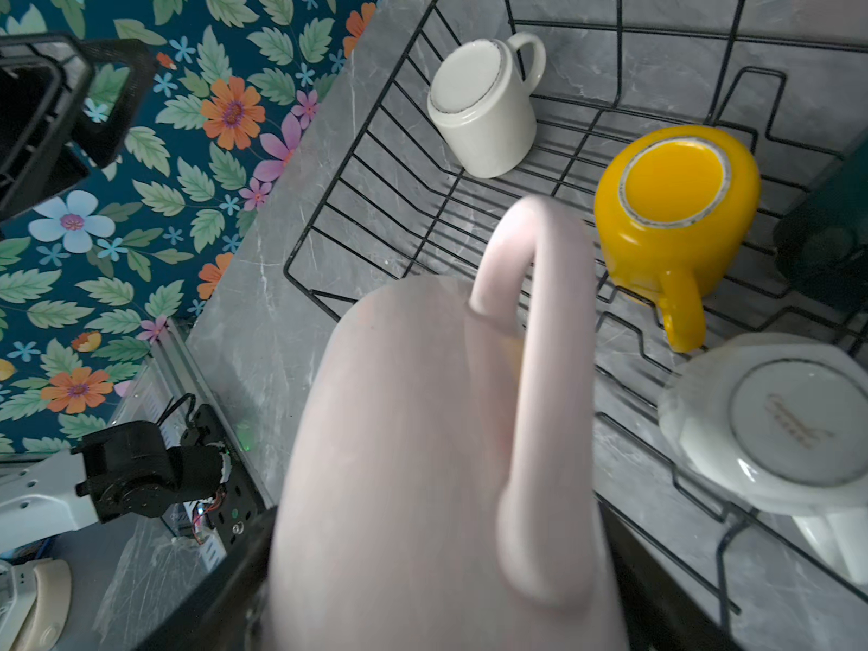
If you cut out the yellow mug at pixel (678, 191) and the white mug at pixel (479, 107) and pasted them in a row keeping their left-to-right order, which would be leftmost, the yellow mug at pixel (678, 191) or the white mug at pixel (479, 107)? the white mug
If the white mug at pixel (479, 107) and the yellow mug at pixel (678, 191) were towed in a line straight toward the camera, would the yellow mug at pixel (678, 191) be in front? yes
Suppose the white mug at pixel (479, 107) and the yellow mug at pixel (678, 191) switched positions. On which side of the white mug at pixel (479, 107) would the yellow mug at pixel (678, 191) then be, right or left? left
